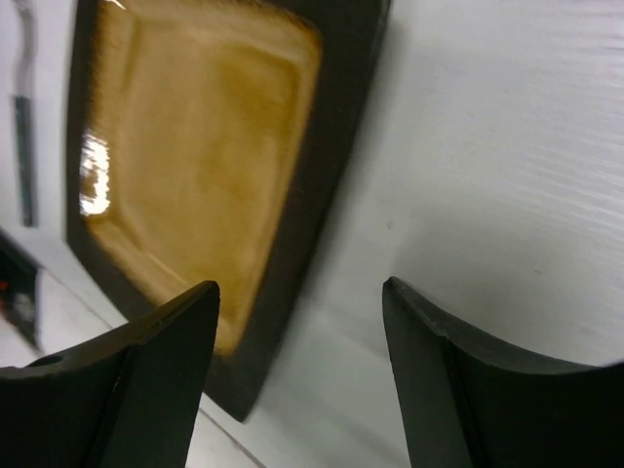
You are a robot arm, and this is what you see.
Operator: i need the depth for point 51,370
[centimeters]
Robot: Around 6.5 cm.
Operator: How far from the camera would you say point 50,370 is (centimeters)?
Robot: I'd estimate 6.5 cm.
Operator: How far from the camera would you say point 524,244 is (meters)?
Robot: About 0.117 m from the camera.
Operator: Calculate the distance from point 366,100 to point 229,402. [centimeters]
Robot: ~15.9 cm
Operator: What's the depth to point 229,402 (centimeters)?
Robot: 19.7 cm, roughly.
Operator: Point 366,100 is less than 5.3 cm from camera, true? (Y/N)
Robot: N.
